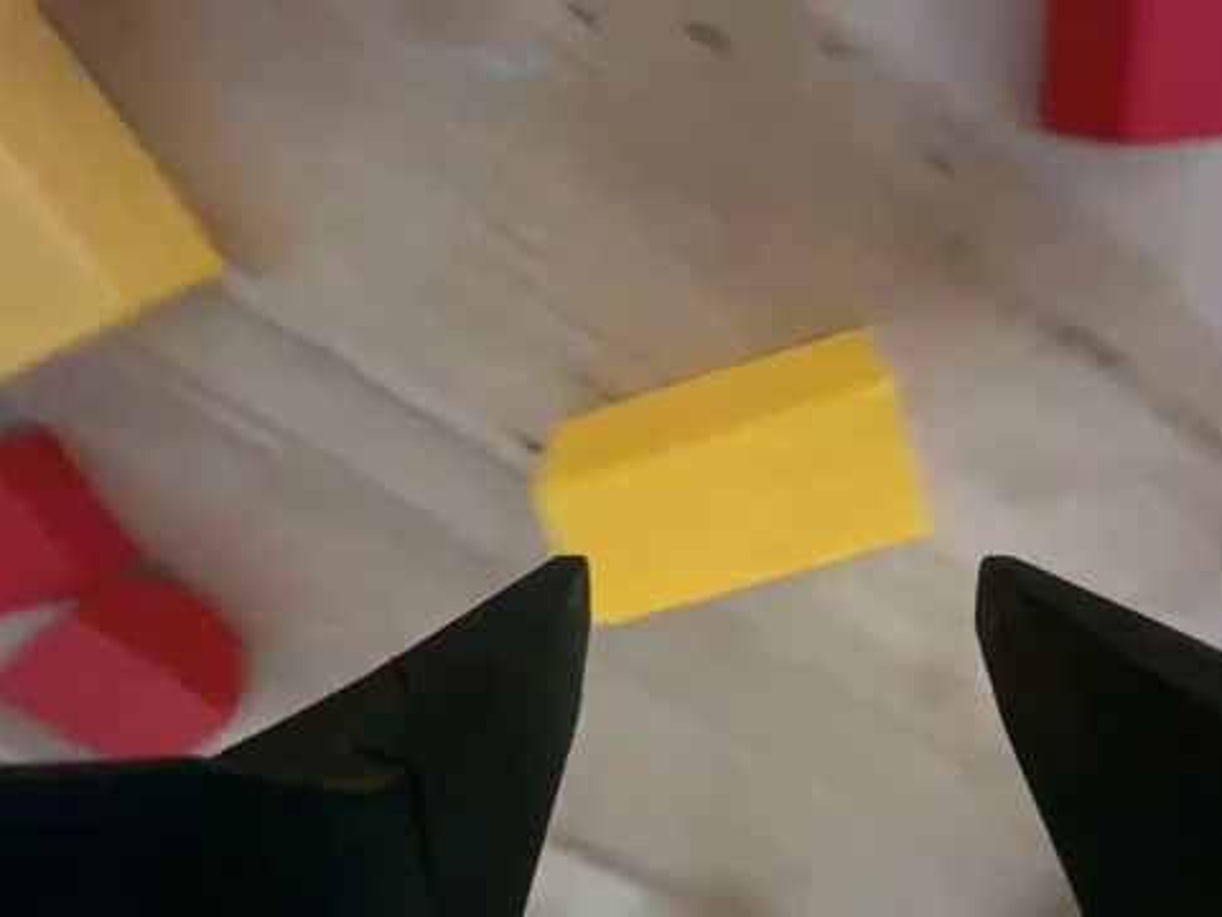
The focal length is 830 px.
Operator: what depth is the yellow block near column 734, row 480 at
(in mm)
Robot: 142 mm
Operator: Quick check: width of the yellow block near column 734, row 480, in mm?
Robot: 38 mm
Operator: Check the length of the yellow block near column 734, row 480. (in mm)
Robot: 63 mm
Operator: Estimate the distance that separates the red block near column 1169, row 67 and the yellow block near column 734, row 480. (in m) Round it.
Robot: 0.09 m
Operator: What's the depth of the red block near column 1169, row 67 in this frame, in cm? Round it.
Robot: 12 cm
